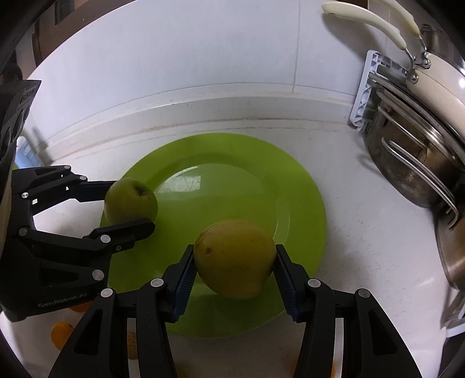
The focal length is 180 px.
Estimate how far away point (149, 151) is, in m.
0.24
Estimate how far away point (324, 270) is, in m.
0.13
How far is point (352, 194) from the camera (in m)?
0.18
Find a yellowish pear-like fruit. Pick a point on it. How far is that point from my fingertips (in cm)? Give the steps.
Where the fingertips would meet: pixel (236, 249), depth ~ 12.9 cm
Yellowish pear-like fruit: pixel (234, 259), depth ~ 8.3 cm
Ahead = object depth - fingertip depth = 8.3 - 12.9 = -4.6 cm
Right of the fingertips ~ -0.2 cm
Down from the fingertips ~ -0.8 cm
Straight-line distance = sqrt(ahead**2 + right**2 + down**2) = sqrt((-4.6)**2 + (-0.2)**2 + (-0.8)**2) = 4.7 cm
